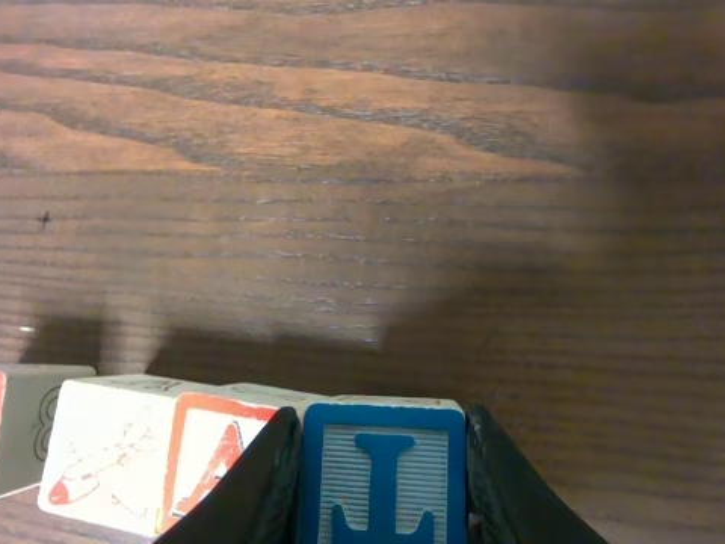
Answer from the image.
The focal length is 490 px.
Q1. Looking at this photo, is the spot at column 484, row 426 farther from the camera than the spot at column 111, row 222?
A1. No.

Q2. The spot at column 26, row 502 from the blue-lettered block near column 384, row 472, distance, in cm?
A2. 12.5 cm.

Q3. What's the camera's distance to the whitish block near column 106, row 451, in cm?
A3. 10.9 cm.

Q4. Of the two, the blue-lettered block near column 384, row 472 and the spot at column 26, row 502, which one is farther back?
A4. The spot at column 26, row 502.

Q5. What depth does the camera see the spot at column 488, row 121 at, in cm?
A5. 13.3 cm.

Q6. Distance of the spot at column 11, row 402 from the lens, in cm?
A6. 11.9 cm.

